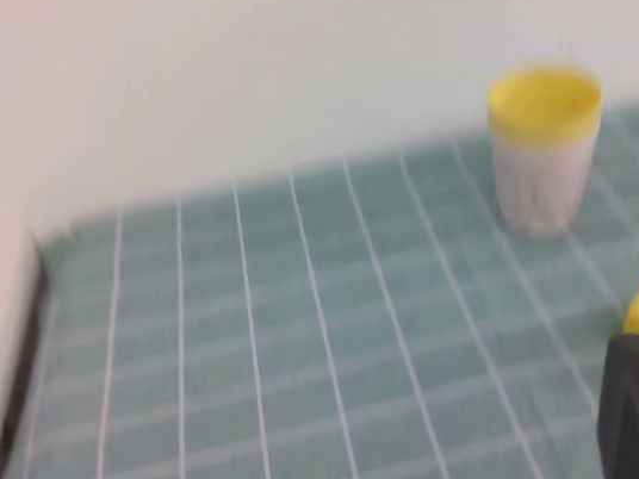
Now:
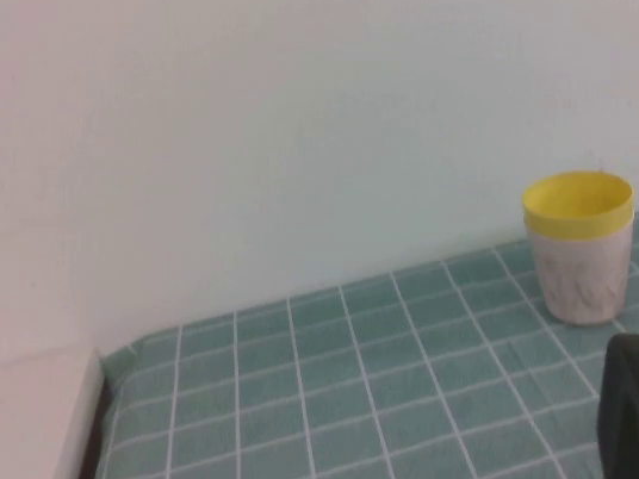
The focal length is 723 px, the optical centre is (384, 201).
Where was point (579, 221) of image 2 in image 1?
[544, 129]
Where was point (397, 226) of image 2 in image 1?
[353, 120]
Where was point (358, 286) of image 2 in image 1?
[309, 180]
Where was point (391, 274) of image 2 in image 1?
[345, 167]
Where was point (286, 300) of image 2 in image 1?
[233, 192]
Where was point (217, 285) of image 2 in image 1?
[159, 173]
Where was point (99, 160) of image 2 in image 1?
[23, 33]
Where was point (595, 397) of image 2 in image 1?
[543, 307]
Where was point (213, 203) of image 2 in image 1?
[154, 86]
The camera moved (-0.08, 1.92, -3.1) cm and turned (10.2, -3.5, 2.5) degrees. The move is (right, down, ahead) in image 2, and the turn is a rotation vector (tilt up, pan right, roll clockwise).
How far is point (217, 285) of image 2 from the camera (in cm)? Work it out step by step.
Match in image 1: (159, 173)
Lens distortion: small
With the camera's turn undone = (159, 173) rotated by (-10.2, 3.5, -2.5) degrees = (206, 311)
Parallax in y = 311 - 285 = 26 px
Pixels from centre = 311 - 201 = 110 px
Depth = (focal length * move down - pixels from centre * move ahead) / parallax = (723 * 1.92 - 110 * (-3.1)) / 26 = (1388.16 - (-341)) / 26 = 1729.16 / 26 = 66.5 cm
